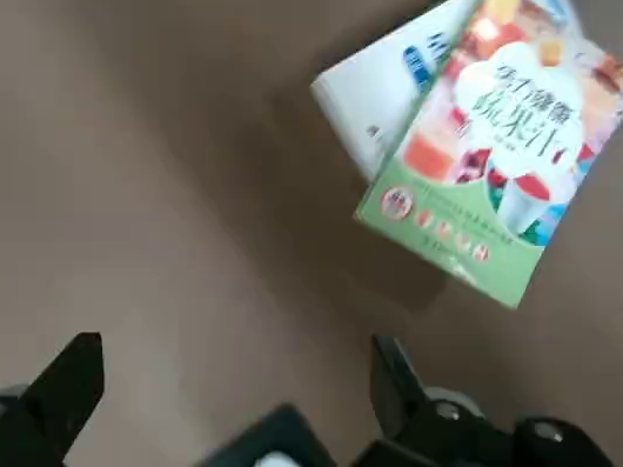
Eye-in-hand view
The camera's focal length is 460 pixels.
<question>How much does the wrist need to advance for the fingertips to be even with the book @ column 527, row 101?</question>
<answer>28.0 cm</answer>
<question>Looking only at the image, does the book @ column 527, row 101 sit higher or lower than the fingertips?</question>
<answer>higher</answer>
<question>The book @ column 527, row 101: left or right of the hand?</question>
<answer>right</answer>
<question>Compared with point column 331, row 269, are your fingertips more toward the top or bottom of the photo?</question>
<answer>bottom</answer>
